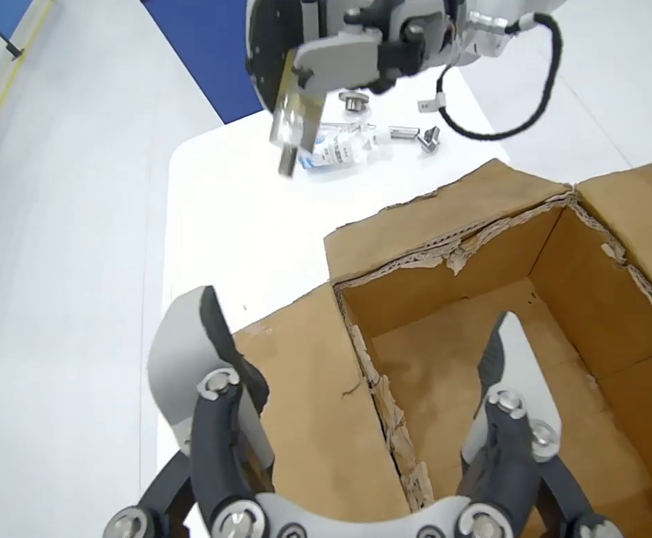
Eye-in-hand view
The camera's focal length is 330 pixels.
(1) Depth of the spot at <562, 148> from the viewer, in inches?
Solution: 48.9
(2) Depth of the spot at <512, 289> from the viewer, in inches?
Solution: 15.6
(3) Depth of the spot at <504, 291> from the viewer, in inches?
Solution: 15.6
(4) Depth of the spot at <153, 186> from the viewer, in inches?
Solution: 71.0
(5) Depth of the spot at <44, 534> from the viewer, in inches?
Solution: 43.7
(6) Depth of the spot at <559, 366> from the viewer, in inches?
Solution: 13.2
